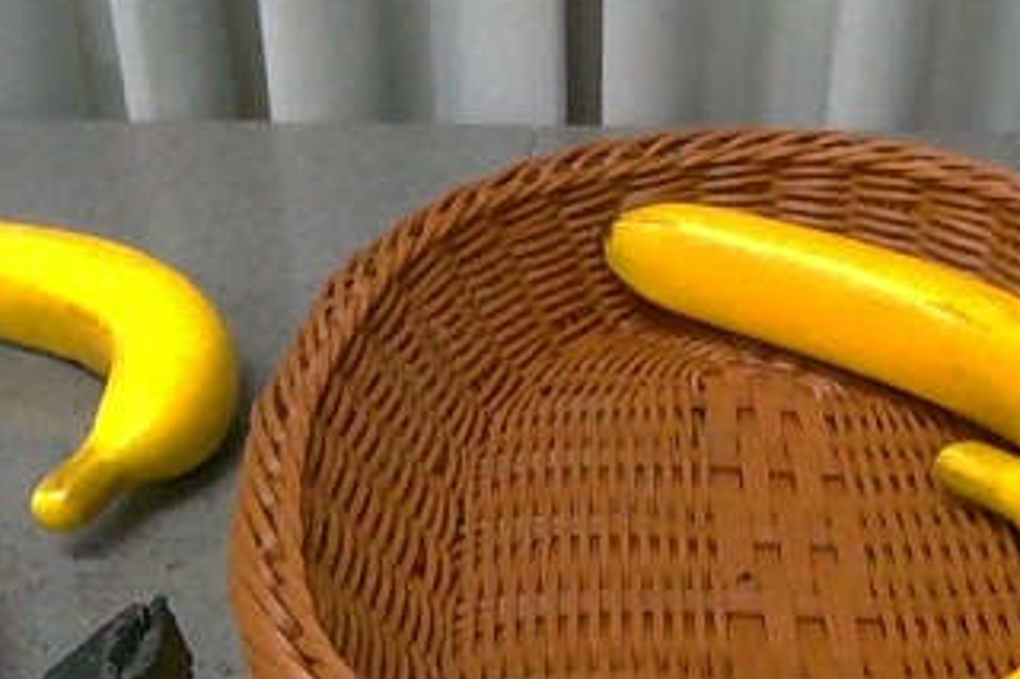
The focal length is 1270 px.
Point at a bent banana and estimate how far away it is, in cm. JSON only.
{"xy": [894, 317], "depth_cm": 37.8}
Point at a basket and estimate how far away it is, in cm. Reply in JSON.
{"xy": [604, 575], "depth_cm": 32.6}
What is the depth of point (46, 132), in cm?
64.2
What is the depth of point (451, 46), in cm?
65.2
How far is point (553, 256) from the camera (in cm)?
42.2
